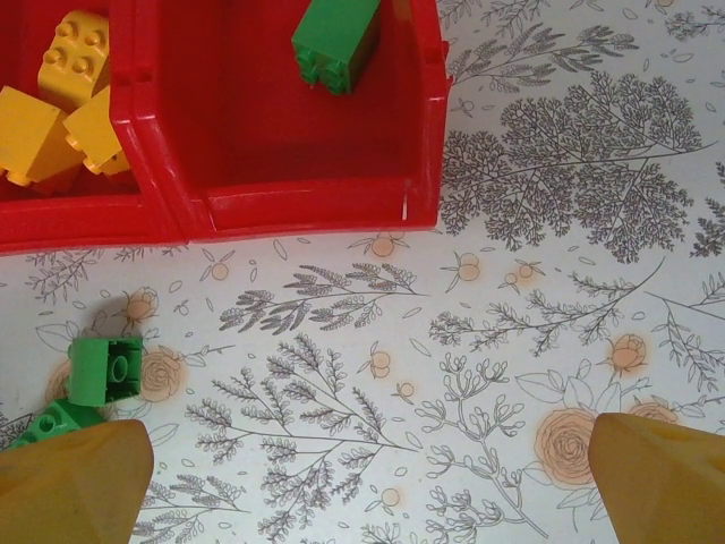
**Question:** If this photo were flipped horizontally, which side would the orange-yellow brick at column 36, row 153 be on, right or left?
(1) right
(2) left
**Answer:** 1

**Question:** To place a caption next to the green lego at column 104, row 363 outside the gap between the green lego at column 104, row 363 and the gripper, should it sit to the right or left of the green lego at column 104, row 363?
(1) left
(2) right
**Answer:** 1

